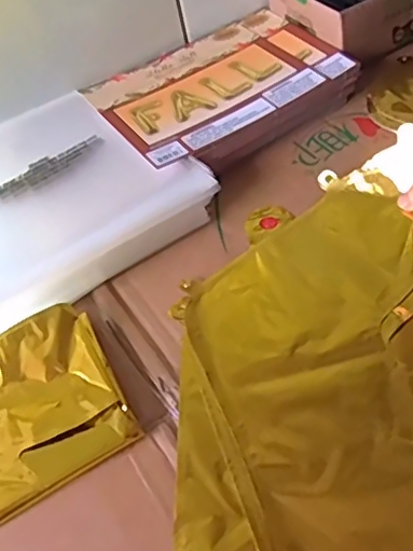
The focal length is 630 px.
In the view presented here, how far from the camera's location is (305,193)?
21.68 inches

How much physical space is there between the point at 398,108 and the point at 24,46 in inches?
14.28

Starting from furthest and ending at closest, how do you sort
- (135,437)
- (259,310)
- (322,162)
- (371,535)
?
(322,162) > (259,310) > (135,437) > (371,535)

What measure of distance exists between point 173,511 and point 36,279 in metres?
0.201

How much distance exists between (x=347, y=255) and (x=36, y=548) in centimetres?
28.9

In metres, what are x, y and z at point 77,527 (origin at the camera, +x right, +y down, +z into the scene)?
(-0.079, 0.154, 0.398)

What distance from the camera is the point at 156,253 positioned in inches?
21.09

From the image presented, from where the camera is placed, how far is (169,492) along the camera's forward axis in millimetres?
402

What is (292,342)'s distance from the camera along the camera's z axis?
452 millimetres

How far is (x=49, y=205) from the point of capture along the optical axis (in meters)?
0.555

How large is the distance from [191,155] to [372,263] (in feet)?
0.618

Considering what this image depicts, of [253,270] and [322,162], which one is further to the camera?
[322,162]

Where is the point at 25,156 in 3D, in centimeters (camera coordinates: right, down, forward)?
(-16.9, -11.2, 59.9)

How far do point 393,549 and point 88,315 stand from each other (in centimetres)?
27.4

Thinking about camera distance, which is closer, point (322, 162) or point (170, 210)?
point (170, 210)

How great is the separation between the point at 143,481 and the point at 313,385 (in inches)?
5.00

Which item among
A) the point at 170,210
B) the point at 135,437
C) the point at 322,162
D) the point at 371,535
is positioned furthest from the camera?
the point at 322,162

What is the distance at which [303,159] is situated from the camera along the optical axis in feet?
1.908

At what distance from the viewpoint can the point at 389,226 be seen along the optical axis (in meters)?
0.485

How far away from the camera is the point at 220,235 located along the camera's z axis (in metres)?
0.536

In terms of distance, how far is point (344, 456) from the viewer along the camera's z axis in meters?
0.395

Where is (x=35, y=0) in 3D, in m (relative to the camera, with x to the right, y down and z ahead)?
(-0.158, -0.255, 0.587)
